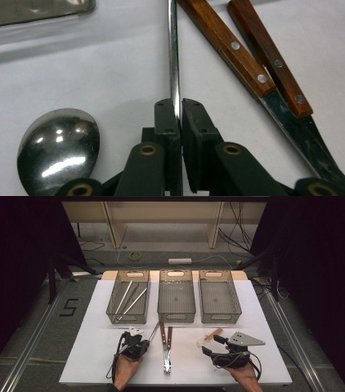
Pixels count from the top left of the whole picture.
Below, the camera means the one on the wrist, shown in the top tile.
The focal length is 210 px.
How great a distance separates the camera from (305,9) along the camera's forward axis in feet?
0.622

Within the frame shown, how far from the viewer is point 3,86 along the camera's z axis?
4.35 inches

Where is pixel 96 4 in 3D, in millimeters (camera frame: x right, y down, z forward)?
(-54, -66, 147)

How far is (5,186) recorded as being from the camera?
0.092m

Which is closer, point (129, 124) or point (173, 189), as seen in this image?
point (173, 189)

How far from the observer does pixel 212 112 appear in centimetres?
13.1

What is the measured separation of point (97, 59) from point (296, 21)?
16.2 cm

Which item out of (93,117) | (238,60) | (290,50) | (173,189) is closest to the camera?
(173,189)

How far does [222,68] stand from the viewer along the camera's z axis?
146 millimetres

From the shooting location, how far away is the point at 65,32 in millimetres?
132

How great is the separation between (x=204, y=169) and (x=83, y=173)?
5.6cm

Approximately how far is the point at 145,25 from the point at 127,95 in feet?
0.181

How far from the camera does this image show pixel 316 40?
0.176 meters

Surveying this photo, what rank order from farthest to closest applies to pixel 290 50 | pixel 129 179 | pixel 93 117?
pixel 290 50
pixel 93 117
pixel 129 179

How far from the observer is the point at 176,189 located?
0.280 feet

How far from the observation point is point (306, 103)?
0.441ft

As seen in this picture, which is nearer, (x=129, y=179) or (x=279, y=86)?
(x=129, y=179)

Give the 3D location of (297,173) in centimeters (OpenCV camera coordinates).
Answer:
(7.3, 4.4, 12.6)

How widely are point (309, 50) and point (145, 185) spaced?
0.172 metres

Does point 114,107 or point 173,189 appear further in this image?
point 114,107

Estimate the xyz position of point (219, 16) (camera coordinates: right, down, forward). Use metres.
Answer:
(0.036, -0.062, 0.165)

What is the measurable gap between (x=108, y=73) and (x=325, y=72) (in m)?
0.157

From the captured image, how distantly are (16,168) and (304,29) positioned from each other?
22.0 centimetres
